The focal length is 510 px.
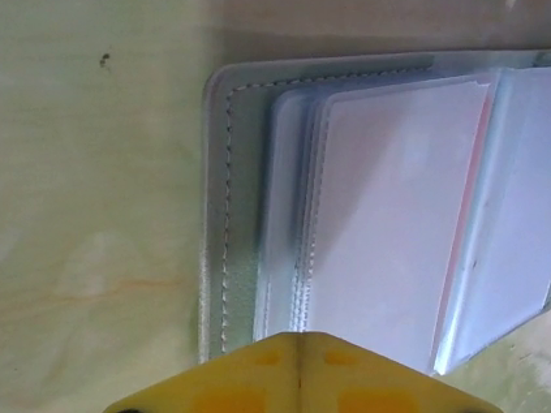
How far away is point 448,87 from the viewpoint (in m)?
0.107

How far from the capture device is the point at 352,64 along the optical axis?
100 mm

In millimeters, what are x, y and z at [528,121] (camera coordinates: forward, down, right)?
(136, -23, 69)

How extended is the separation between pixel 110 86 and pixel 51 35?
0.011 meters

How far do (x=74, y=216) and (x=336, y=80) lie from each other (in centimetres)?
5.2

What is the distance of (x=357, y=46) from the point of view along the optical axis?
0.100 meters

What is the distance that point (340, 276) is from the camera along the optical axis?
0.355 feet

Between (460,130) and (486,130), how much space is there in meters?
0.013

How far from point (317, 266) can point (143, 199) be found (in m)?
0.037

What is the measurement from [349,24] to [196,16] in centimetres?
3.3

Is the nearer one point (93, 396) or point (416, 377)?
point (416, 377)

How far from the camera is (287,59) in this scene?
0.092 metres

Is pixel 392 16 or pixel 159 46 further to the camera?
pixel 392 16

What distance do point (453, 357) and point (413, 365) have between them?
0.025 m

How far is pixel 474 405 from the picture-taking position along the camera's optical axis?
67mm

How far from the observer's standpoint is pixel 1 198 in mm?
73

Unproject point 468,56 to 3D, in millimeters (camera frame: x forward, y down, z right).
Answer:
(122, -37, 48)

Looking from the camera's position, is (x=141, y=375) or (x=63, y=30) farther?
(x=141, y=375)

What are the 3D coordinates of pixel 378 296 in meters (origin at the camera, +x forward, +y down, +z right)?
(0.120, 0.021, 0.024)

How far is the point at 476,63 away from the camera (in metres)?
0.122

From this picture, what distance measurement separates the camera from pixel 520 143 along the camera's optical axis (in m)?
0.138
